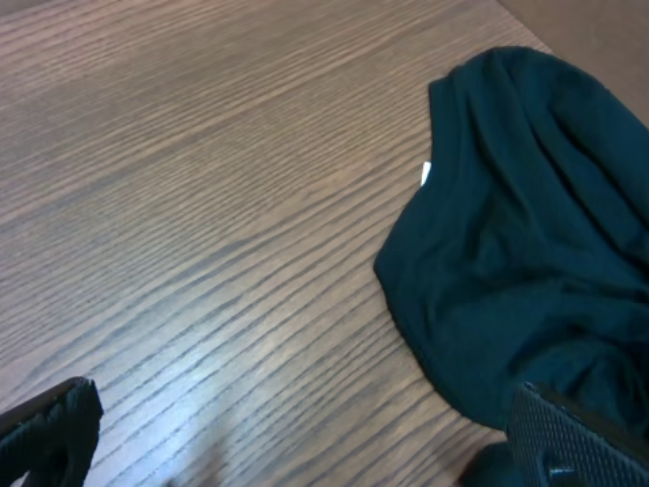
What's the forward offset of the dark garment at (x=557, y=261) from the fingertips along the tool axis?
Approx. 17.4 centimeters
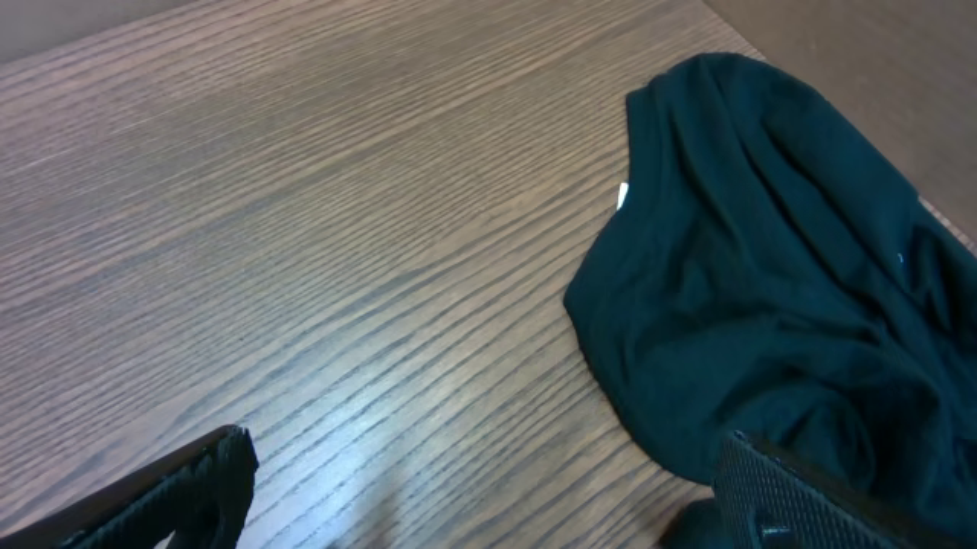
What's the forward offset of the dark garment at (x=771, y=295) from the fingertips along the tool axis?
Approx. 17.4 centimeters
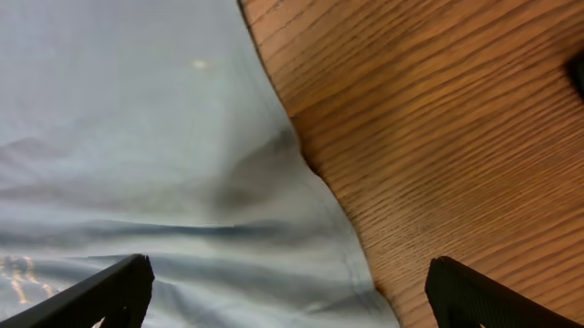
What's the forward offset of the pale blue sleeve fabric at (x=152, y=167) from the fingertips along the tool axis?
Approx. 11.2 centimeters
